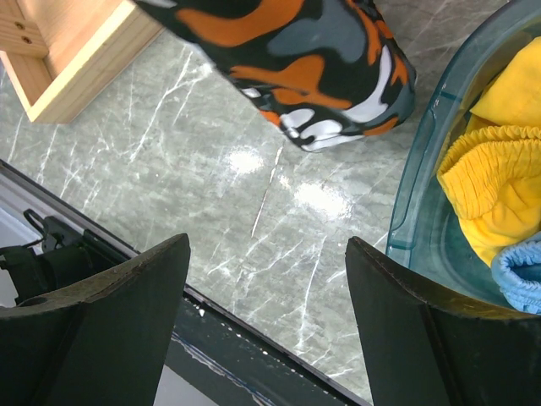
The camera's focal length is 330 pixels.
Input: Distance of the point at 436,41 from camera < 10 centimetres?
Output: no
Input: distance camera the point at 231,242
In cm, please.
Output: 38.8
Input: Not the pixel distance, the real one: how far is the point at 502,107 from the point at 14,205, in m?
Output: 0.706
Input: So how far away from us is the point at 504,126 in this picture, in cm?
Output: 20.9
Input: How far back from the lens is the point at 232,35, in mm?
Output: 122
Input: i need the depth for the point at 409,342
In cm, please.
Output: 7.5
